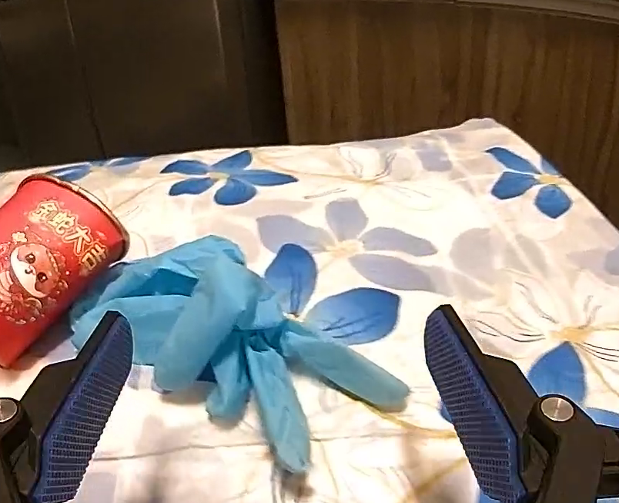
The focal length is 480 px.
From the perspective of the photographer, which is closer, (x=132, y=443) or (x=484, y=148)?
(x=132, y=443)

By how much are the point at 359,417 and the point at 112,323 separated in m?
0.09

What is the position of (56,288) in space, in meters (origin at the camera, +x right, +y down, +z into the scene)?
(-0.108, 0.018, 0.181)

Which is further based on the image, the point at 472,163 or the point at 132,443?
the point at 472,163

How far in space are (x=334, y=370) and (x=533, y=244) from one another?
164 mm

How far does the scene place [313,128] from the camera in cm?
85.5

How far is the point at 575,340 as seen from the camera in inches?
7.68

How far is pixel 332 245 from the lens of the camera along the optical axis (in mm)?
257

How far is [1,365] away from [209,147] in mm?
678

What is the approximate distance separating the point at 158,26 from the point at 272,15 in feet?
0.69

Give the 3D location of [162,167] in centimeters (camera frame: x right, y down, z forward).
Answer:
(-11.3, -6.4, 34.6)

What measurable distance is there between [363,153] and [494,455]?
31.9 cm

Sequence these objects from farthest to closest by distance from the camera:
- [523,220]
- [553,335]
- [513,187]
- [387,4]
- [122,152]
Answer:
1. [122,152]
2. [387,4]
3. [513,187]
4. [523,220]
5. [553,335]

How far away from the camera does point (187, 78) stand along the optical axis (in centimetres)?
73.4

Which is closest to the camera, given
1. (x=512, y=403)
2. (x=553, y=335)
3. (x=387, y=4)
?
(x=512, y=403)

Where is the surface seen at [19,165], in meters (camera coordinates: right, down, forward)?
(-0.814, -0.225, 1.121)

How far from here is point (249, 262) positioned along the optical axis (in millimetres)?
242

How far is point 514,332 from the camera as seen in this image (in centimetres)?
20.2

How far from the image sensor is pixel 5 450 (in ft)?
0.21

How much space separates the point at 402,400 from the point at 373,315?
5.1 cm

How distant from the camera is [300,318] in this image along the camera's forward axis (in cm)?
20.5

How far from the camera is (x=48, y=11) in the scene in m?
0.76

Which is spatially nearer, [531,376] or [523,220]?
[531,376]
